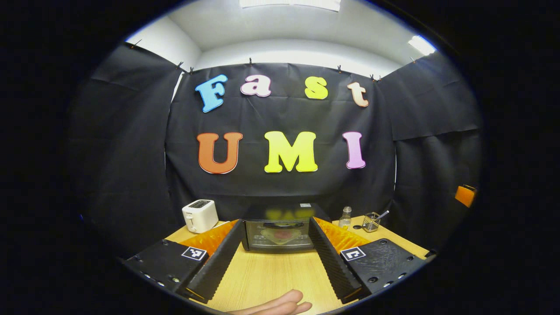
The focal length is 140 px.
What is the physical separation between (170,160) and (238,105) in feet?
1.959

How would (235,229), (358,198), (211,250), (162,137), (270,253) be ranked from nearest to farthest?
(211,250) < (235,229) < (270,253) < (162,137) < (358,198)

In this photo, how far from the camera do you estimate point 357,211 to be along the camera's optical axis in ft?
2.621

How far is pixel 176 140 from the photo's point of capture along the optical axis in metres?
0.711

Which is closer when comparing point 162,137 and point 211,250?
point 211,250

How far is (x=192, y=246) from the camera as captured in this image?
0.069 m

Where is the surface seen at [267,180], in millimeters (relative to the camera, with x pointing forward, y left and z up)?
(780, 62, -130)

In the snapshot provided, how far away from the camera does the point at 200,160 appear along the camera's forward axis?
0.757 meters

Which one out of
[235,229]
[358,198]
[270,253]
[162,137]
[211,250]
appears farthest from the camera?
[358,198]

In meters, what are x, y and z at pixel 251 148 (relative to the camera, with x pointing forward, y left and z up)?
(0.795, 0.154, 0.076)

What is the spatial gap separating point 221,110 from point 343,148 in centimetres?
82.5

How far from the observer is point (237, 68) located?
794 millimetres

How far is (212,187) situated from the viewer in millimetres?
753

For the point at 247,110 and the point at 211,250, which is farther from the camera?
the point at 247,110

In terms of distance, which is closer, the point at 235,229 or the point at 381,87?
the point at 235,229

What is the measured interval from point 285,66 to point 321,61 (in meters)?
0.388

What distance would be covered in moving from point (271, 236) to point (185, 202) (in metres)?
0.664

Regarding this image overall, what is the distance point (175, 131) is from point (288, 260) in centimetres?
100.4

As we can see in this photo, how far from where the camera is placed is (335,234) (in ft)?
0.318

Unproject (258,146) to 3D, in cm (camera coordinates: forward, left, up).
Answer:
(79.9, 11.4, 9.1)

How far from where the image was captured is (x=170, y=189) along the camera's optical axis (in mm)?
691

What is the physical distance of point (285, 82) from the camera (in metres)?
0.829

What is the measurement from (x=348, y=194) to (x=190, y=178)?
39.40 inches
